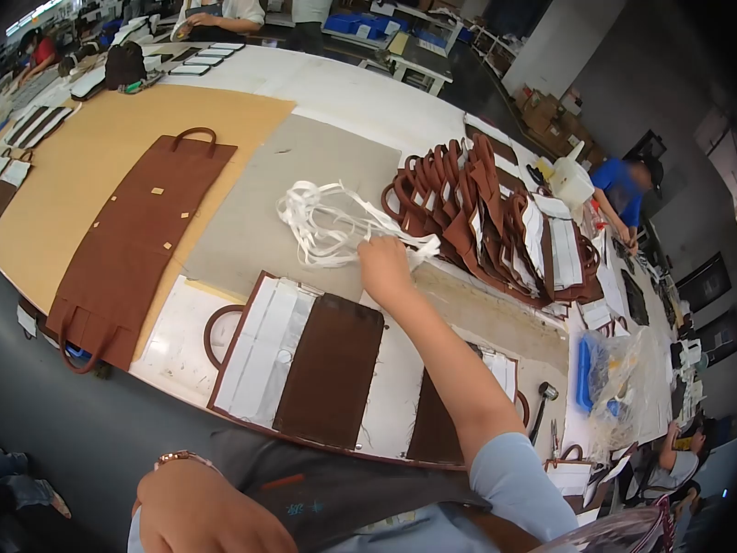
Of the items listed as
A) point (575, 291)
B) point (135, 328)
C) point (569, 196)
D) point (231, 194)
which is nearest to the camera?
point (135, 328)

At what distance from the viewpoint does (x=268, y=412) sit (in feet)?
1.119

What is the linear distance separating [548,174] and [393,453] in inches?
47.45

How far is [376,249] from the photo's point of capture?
0.433 metres

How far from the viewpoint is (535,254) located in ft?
1.803

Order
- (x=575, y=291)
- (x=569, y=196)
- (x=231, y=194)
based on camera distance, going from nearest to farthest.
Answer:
(x=231, y=194) → (x=575, y=291) → (x=569, y=196)

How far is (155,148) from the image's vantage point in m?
0.482

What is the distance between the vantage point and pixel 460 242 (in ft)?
1.719

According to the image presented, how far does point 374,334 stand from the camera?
458mm

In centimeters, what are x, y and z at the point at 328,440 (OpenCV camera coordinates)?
(-5.3, 23.2, 35.2)

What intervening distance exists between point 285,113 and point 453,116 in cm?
65.4

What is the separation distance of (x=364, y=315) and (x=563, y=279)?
0.516m

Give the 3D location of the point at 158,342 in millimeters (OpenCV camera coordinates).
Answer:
(-323, 101, 342)

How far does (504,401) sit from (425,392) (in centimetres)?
16.5

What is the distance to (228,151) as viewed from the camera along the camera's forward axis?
0.550m

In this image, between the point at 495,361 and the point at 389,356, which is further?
the point at 495,361

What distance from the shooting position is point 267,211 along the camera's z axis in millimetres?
505

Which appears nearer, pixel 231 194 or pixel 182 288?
pixel 182 288

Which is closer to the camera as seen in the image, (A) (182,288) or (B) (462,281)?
(A) (182,288)

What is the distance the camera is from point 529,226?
0.590 metres

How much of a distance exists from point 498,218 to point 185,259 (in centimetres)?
59.9

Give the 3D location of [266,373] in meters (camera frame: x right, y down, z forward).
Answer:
(-0.143, 0.138, 0.370)

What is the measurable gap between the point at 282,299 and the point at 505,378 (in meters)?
0.446
